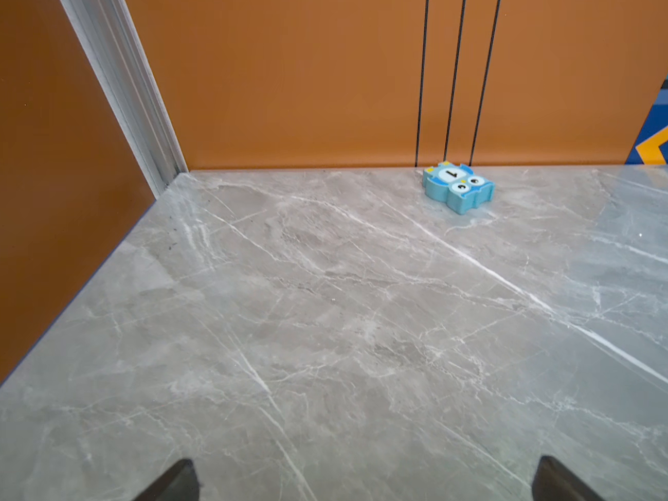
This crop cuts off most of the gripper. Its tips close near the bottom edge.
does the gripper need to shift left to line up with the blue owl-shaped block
No.

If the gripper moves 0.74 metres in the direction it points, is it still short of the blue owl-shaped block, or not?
No.

